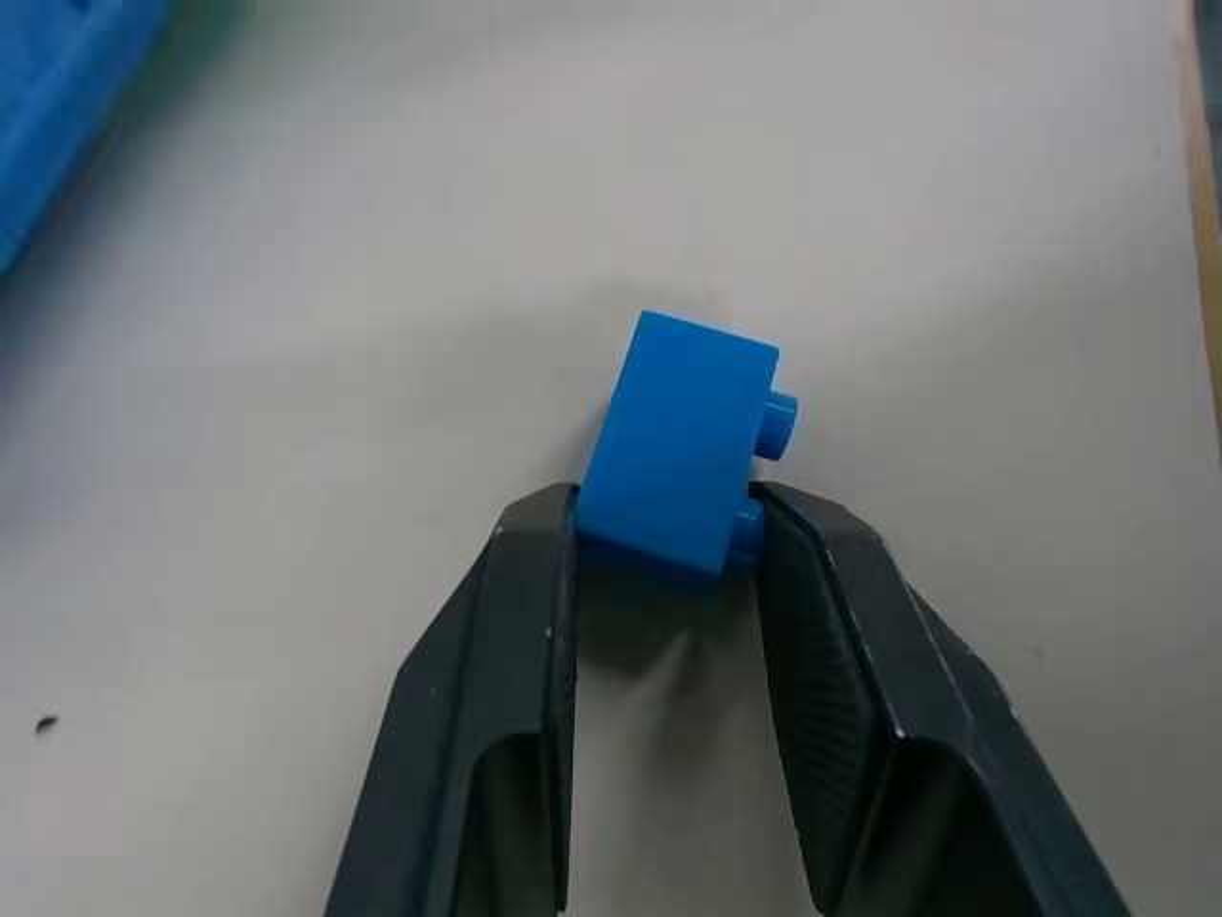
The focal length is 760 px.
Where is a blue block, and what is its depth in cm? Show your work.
Position in the image: (674, 446)
Edge pixels: (650, 574), (725, 333)
Span in pixels = √((725 − 650)² + (574 − 333)²) = 252 px
Real span ≈ 3.2 cm
Distance from the camera = focal length × real span / span in pixels = 760 × 3.2 / 252 = 9.7 cm
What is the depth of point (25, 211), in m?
0.116
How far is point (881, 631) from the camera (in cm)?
6.5
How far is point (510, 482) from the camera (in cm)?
11.0
